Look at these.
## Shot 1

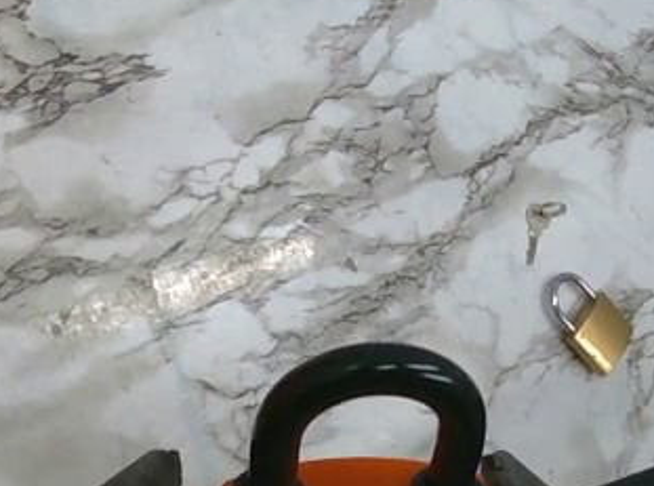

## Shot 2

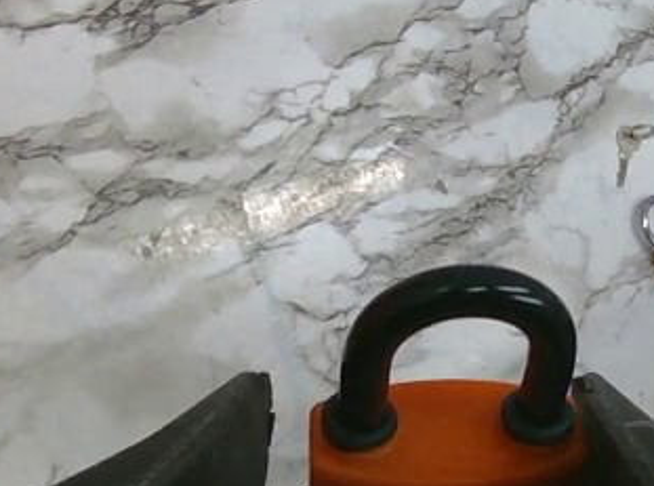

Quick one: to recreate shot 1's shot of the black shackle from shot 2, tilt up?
yes

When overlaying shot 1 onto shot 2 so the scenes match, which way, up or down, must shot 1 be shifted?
up

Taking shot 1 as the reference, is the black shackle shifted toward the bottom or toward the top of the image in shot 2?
toward the top

